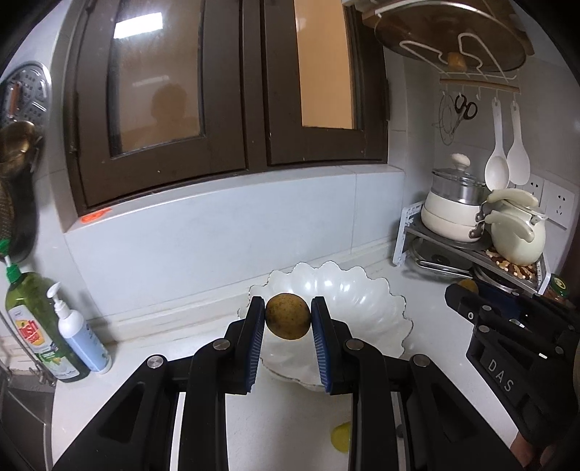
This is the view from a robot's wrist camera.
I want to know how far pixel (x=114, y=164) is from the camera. 29.6 centimetres.
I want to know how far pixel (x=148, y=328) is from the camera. 36.6 centimetres.
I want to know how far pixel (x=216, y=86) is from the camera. 32.0 centimetres.
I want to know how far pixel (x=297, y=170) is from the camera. 44.6 centimetres.
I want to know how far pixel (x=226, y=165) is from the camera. 39.7 centimetres.
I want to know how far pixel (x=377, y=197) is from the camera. 51.0 centimetres.
